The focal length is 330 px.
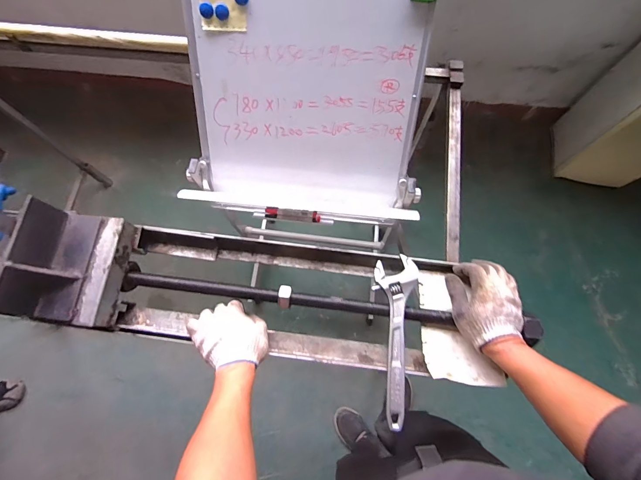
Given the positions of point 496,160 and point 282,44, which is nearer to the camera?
point 282,44

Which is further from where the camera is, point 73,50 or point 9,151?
point 9,151

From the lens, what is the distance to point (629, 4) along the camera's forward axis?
3.676ft

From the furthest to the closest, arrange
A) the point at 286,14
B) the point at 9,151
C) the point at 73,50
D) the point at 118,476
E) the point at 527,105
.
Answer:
the point at 9,151 > the point at 527,105 > the point at 118,476 > the point at 73,50 > the point at 286,14

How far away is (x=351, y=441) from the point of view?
4.129 ft

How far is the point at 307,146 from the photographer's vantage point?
30.77 inches

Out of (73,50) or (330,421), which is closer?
(73,50)

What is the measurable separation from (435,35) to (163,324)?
4.704 feet

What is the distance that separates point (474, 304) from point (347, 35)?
1.857ft

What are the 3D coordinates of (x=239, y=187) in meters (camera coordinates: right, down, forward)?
(-0.205, -0.134, 0.832)

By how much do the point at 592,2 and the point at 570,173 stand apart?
805 mm

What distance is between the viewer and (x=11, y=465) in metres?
1.37

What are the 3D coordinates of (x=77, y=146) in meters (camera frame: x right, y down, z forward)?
(-1.371, -0.530, 1.861)

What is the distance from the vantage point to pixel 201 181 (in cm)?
81.6

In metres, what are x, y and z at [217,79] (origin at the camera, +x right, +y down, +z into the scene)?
(-0.226, -0.354, 0.726)

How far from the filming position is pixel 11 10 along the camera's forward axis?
60.61 inches

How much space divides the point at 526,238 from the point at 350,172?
1200mm

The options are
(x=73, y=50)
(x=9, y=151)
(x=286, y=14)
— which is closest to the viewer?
(x=286, y=14)

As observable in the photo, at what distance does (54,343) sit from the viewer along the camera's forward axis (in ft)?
4.78

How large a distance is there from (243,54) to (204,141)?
0.707ft

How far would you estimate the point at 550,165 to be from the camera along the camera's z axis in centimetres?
173.2

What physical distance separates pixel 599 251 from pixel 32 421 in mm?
2586

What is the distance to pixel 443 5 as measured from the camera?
1238 millimetres
